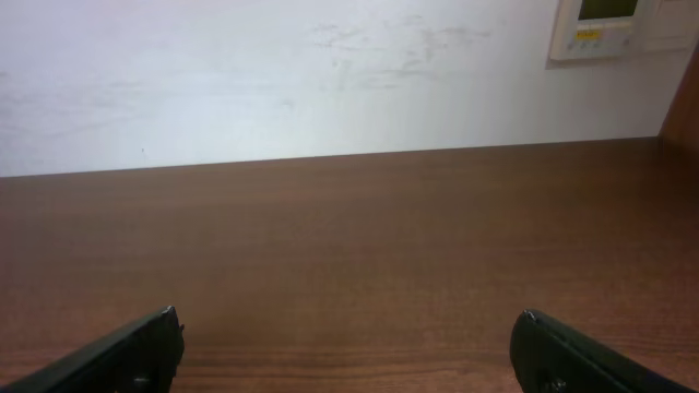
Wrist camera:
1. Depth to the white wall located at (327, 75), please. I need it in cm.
around 57.3 centimeters
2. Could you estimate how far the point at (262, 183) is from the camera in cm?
around 55.0 centimeters
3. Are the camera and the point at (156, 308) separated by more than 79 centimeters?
no
